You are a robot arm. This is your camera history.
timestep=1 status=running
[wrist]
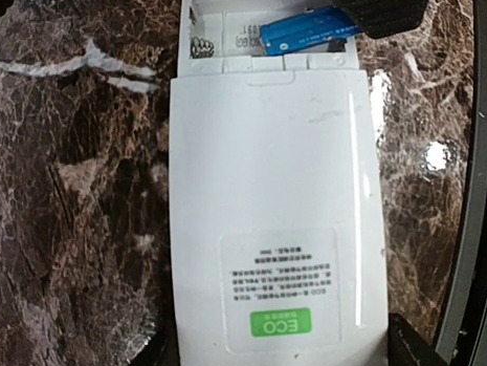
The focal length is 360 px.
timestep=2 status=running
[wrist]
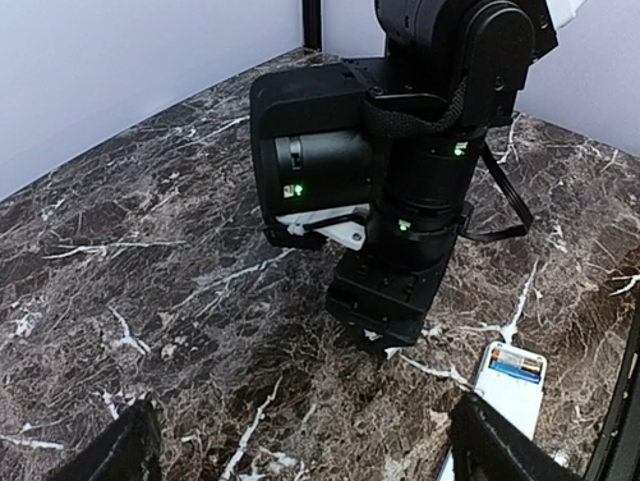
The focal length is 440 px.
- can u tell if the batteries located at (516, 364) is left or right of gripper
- Right.
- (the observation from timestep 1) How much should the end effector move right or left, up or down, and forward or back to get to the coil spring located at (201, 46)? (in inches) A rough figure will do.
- 1 in left, 3 in up and 2 in forward to reach the coil spring located at (201, 46).
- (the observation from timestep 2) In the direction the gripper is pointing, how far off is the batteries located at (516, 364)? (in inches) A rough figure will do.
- Close to 6 in.
